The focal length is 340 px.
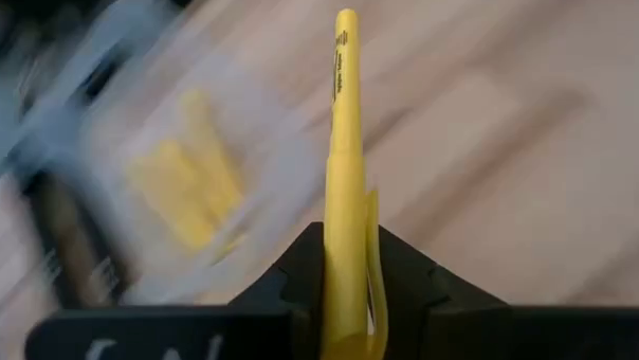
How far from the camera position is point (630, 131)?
7.36 inches

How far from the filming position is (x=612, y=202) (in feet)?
0.600

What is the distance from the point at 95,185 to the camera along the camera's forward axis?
31.5 centimetres

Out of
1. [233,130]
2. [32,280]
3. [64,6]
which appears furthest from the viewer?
[64,6]

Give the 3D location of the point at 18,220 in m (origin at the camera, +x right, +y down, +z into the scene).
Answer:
(-0.303, 0.041, 0.337)

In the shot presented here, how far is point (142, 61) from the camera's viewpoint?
33.1 cm

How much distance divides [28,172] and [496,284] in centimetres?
43.9

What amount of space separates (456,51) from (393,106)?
2.16 inches

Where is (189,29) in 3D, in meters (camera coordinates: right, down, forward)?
(-0.122, -0.142, 0.319)

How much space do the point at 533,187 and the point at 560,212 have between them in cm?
1.8

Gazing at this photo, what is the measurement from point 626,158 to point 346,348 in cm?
20.1

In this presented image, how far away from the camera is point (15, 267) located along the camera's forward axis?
0.324m

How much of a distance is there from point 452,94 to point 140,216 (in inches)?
10.36

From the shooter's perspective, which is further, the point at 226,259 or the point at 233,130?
the point at 233,130

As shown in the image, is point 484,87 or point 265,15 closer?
point 484,87

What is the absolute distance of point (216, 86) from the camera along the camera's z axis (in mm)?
293

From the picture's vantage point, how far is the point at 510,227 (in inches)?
7.73

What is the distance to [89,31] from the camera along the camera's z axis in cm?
36.8

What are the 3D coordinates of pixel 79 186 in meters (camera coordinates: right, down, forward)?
(-0.229, 0.007, 0.321)

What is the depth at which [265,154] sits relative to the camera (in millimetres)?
261

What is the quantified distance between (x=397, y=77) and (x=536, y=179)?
10.9 cm

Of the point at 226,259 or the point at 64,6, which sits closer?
the point at 226,259

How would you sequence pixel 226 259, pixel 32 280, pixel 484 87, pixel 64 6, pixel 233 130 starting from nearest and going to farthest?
pixel 484 87, pixel 226 259, pixel 233 130, pixel 32 280, pixel 64 6
